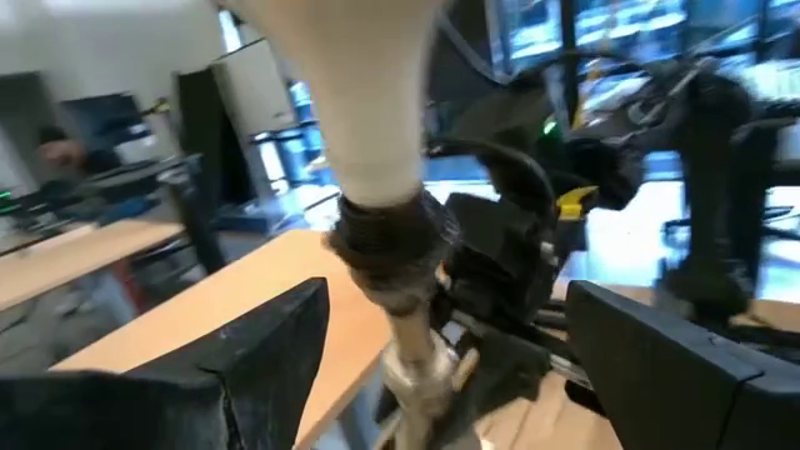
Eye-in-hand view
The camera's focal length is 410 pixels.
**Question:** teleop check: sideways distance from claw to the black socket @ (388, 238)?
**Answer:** left: 0.6 inches

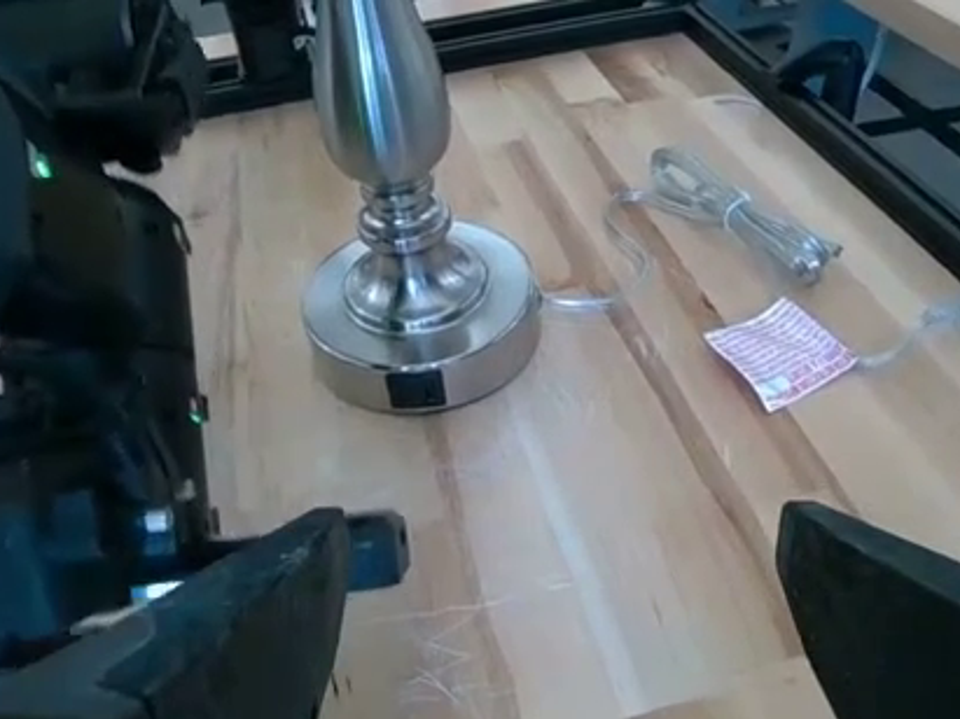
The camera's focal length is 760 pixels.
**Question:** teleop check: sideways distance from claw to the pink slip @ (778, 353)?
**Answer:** right: 5.3 inches

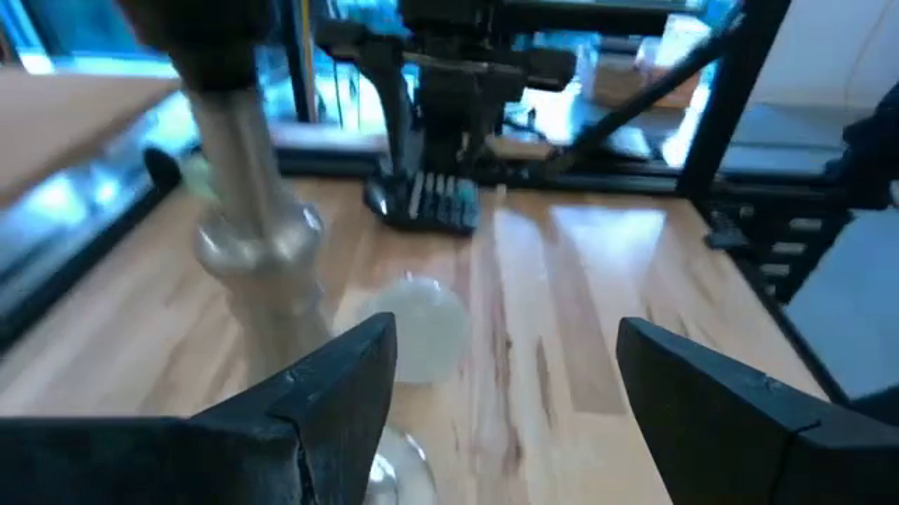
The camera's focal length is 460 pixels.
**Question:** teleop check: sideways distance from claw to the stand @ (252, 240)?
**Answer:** left: 2.7 inches

